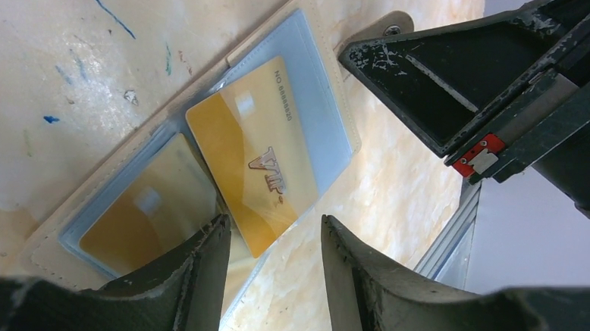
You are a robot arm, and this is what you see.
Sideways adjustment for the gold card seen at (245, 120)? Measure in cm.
left 1.2 cm
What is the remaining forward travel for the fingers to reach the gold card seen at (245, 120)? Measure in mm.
about 29 mm
